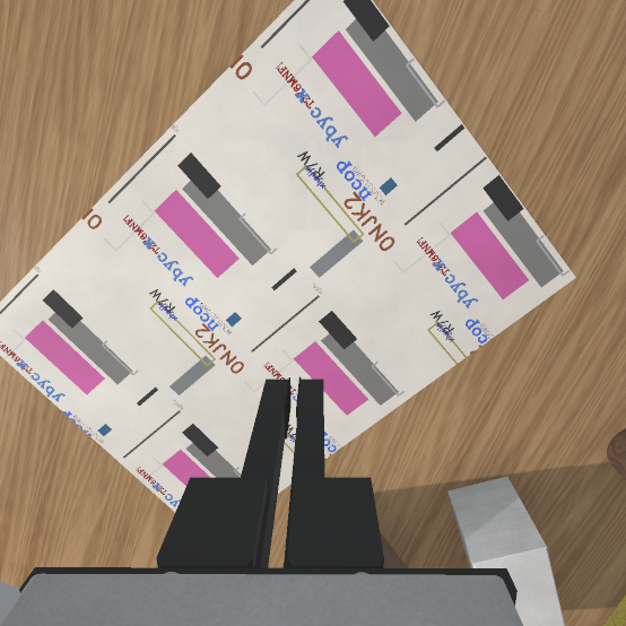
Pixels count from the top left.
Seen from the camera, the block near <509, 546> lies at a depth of 26.5 centimeters.
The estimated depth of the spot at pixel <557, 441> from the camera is 30.7 centimeters.
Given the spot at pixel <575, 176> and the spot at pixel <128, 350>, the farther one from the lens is the spot at pixel <128, 350>.
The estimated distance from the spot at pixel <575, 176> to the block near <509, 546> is 20.5 centimeters.
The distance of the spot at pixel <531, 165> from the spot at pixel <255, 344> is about 18.5 centimeters.
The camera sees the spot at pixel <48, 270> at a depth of 28.5 centimeters.
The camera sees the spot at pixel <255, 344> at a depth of 29.4 centimeters.
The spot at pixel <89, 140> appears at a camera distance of 26.2 centimeters.
